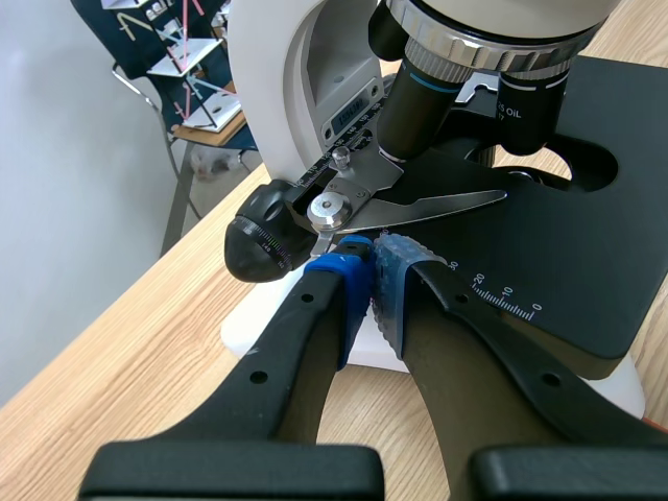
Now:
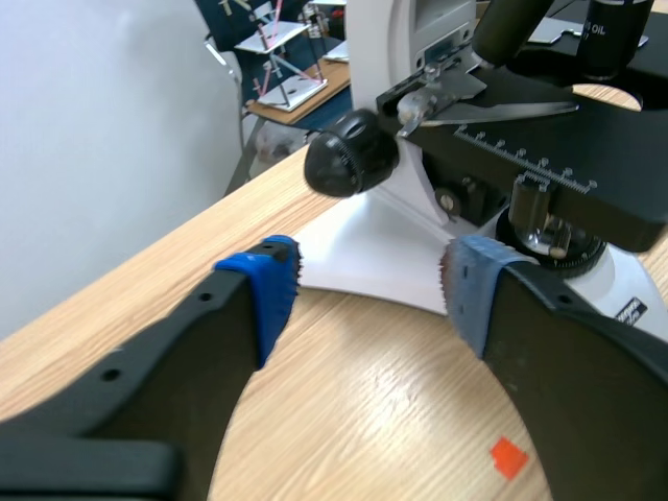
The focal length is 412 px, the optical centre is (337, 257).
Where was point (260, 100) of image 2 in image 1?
[185, 124]
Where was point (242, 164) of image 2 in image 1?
[180, 191]
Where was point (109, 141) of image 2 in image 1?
[26, 195]
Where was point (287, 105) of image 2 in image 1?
[214, 126]
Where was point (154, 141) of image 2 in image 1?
[79, 185]
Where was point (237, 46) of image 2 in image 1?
[149, 71]
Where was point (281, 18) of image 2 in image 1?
[190, 35]
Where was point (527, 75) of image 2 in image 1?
[446, 138]
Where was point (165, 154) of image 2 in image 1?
[93, 197]
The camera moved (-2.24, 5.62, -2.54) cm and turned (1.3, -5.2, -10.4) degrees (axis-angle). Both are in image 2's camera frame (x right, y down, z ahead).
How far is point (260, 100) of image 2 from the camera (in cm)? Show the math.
In image 1: (185, 124)
Lens distortion: small
Without the rotation = (185, 124) rotated by (-1.3, 5.2, 10.4) degrees = (251, 116)
Shift in y = 116 - 100 = 16 px
Pixels from centre = 116 - 257 = -141 px
Depth = (focal length · move down - pixels from centre · move ahead) / shift = (412 · 5.62 - (-141) · (-2.54)) / 16 = (2315.44 - 358.14) / 16 = 1957.3 / 16 = 122.3 cm
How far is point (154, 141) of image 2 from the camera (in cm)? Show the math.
In image 1: (79, 185)
Lens distortion: small
Without the rotation = (79, 185) rotated by (-1.3, 5.2, 10.4) degrees = (144, 158)
Shift in y = 158 - 141 = 17 px
Pixels from centre = 158 - 257 = -99 px
Depth = (focal length · move down - pixels from centre · move ahead) / shift = (412 · 5.62 - (-99) · (-2.54)) / 17 = (2315.44 - 251.46) / 17 = 2063.98 / 17 = 121.4 cm
